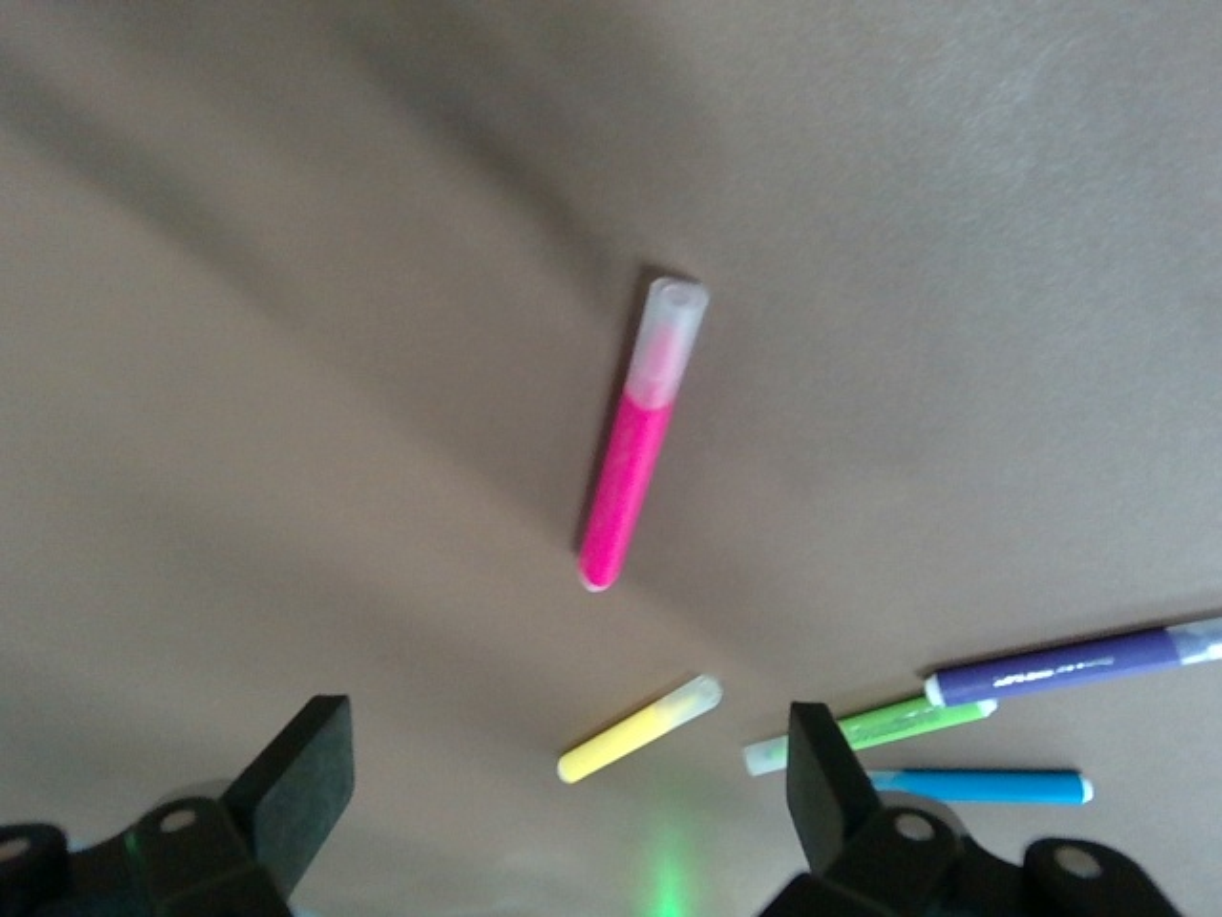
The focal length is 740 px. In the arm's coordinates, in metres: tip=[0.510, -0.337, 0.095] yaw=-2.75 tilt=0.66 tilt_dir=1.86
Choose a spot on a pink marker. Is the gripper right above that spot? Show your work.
Pink marker: at (676, 304)
Spot straight below the gripper: (605, 452)
Gap right in the image ≈ 0.020 m
Gap up in the image ≈ 0.057 m
Image right, in the arm's axes = (cos(yaw), sin(yaw)) = (cos(-2.75), sin(-2.75)) = (-0.924, -0.382)
Image up, in the arm's axes = (-sin(yaw), cos(yaw)) = (0.382, -0.924)
Move = gap right × image right + gap up × image up = 0.020 × (-0.924, -0.382) + 0.057 × (0.382, -0.924) = (0.003, -0.060) m
Target = tip + move = (0.510, -0.337) + (0.003, -0.060) = (0.513, -0.397) m
Length of the move = √(0.003² + (-0.060)²) = 0.060 m
Lined up (within 0.02 m)? 0.060 ≥ 0.02, so no
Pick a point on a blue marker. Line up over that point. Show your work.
Blue marker: at (1037, 788)
Spot straight below the gripper: (605, 452)
Gap right in the image ≈ 0.227 m
Gap up in the image ≈ -0.242 m
Image right, in the arm's axes = (cos(yaw), sin(yaw)) = (cos(-2.75), sin(-2.75)) = (-0.924, -0.382)
Image up, in the arm's axes = (-sin(yaw), cos(yaw)) = (0.382, -0.924)
Move = gap right × image right + gap up × image up = 0.227 × (-0.924, -0.382) + (-0.242) × (0.382, -0.924) = (-0.302, 0.137) m
Target = tip + move = (0.510, -0.337) + (-0.302, 0.137) = (0.208, -0.200) m
Length of the move = √((-0.302)² + 0.137²) = 0.332 m
Lined up to begin with (within 0.02 m)? 0.332 ≥ 0.02, so no
